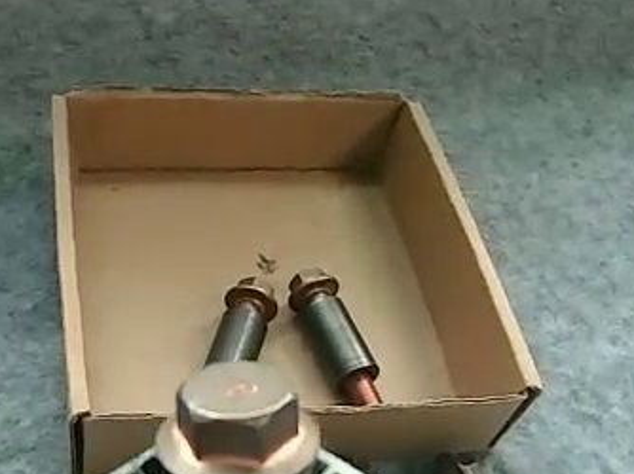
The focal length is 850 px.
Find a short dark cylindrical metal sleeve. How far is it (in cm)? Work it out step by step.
Location: (342, 351)
Edges: (315, 352), (357, 330)
Size in pixels = √((357 − 315)² + (352 − 330)²) = 47 px
True size ≈ 1.7 cm
Distance = focal length × true size ÷ size in pixels = 850 × 1.7 ÷ 47 = 30.7 cm
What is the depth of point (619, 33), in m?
0.524
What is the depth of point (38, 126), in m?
0.392
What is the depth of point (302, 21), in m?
0.483
